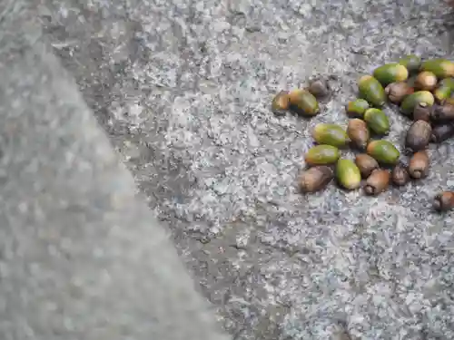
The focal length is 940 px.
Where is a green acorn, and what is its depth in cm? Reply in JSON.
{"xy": [390, 73], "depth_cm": 52.1}
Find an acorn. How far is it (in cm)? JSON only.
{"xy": [315, 179], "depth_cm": 49.0}
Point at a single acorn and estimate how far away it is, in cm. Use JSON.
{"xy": [330, 134], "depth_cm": 50.3}
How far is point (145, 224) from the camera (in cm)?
49.1
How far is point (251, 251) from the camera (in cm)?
48.0
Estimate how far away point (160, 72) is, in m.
0.534
